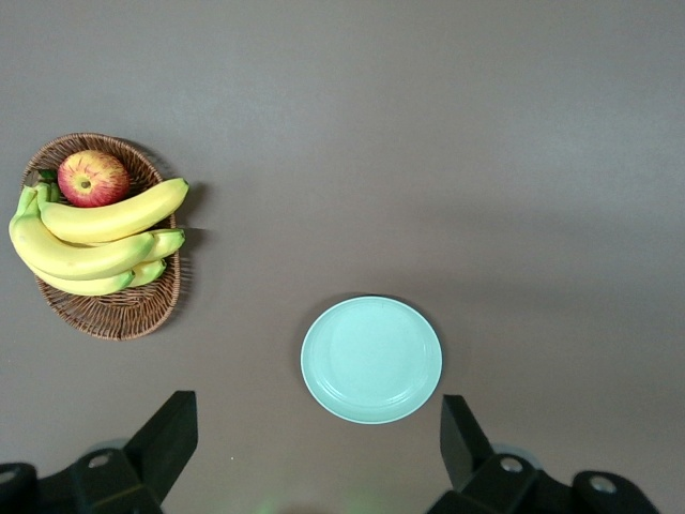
Locate a plate with one point. (Use "None" if it's out of view.) -> (369,360)
Give me the direct distance from the point at (656,351) to the point at (307,142). Give it in mm. Tell me briefly. -> Approximately 574 mm.
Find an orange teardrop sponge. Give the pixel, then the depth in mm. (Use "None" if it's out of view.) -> None
